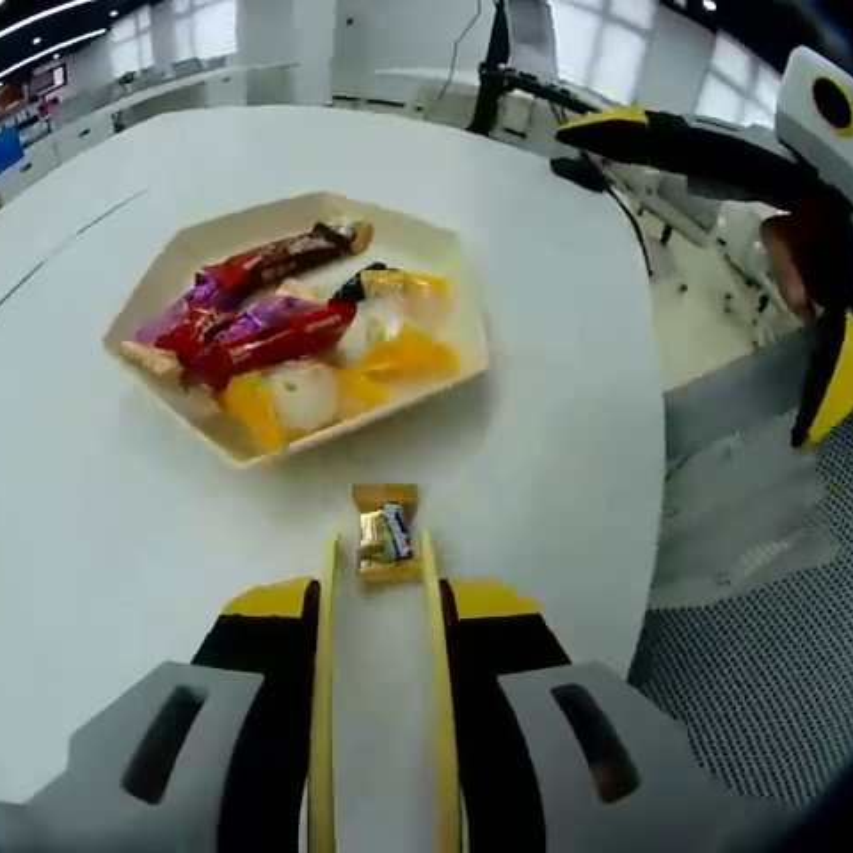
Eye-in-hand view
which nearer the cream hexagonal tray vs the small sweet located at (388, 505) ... The small sweet
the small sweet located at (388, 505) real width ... 1.9 cm
